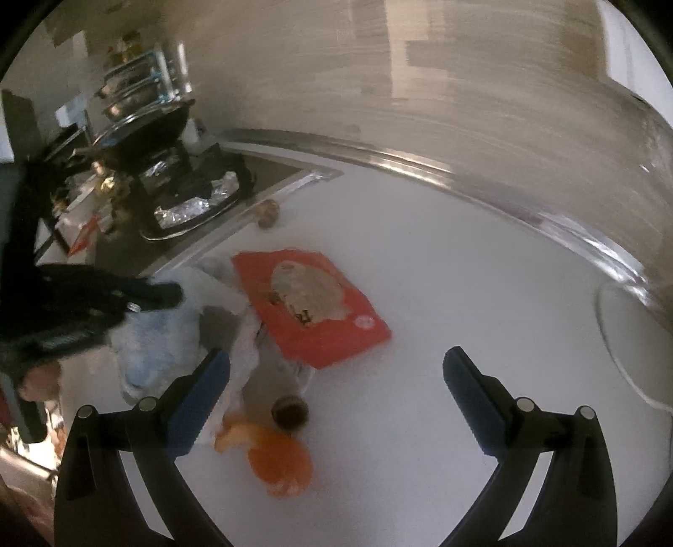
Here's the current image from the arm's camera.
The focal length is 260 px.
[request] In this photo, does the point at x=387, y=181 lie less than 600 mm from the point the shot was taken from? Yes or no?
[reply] Yes
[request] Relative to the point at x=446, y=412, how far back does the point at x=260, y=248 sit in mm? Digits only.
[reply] 135
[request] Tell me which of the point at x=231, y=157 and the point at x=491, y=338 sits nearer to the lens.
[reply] point at x=491, y=338
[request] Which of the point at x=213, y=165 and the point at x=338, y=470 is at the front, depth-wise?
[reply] point at x=338, y=470
